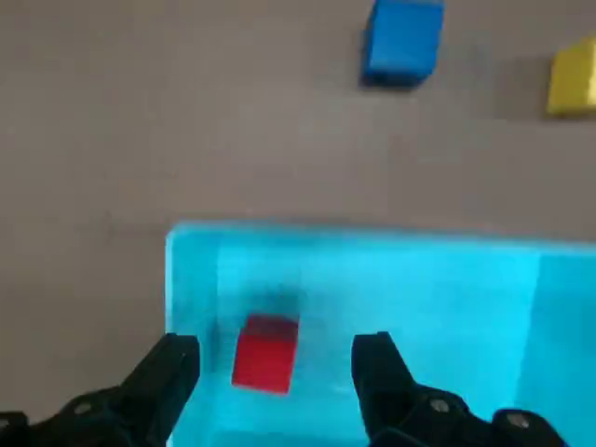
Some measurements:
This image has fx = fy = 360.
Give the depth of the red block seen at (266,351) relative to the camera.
292 millimeters
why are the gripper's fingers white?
they aren't white, the gripper's fingers are black.
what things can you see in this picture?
there's a red block, a blue block, a yellow block, a light blue bin and two black gripper fingers on a brownish surface.
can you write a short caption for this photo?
a robot gripper reaches over a bright blue bin while coloured blocks sit around the scene.
